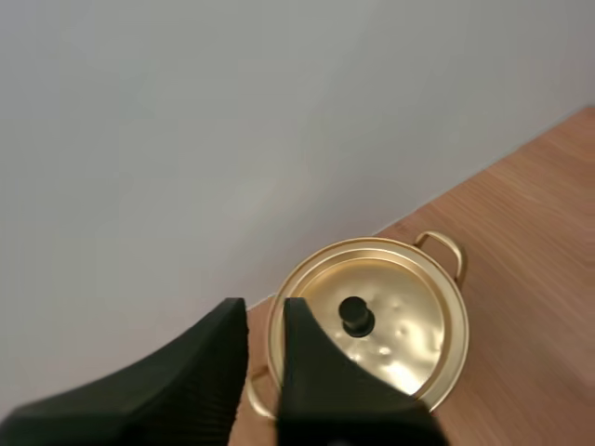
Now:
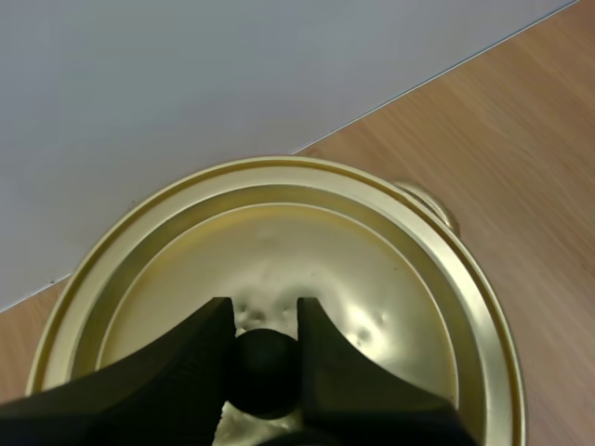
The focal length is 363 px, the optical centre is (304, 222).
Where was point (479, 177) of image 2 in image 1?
[519, 231]
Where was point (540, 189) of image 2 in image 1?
[569, 235]
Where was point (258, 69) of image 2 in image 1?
[358, 179]
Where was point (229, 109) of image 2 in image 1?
[344, 201]
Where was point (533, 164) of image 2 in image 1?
[562, 219]
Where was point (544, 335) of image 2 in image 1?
[579, 337]
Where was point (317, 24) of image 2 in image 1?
[388, 153]
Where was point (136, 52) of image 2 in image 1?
[303, 178]
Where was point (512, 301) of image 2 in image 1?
[550, 313]
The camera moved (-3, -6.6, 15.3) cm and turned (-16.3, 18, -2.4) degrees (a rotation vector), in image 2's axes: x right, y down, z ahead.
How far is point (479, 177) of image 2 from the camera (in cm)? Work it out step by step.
Match in image 1: (519, 231)
Lens distortion: small
Without the rotation = (519, 231) rotated by (16.3, -18, 2.4) degrees = (390, 136)
Parallax in x = 390 - 479 = -89 px
Pixels from centre = 390 - 304 = 86 px
Depth = (focal length × move right - pixels from centre × move ahead) / parallax = (363 × (-3) - 86 × 15.3) / (-89) = (-1089 - 1315.8) / (-89) = -2404.8 / (-89) = 27.0 cm
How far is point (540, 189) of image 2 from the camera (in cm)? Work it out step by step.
Match in image 1: (569, 235)
Lens distortion: small
Without the rotation = (569, 235) rotated by (16.3, -18, 2.4) degrees = (428, 143)
Parallax in x = 428 - 540 = -112 px
Pixels from centre = 428 - 304 = 124 px
Depth = (focal length × move right - pixels from centre × move ahead) / parallax = (363 × (-3) - 124 × 15.3) / (-112) = (-1089 - 1897.2) / (-112) = -2986.2 / (-112) = 26.7 cm
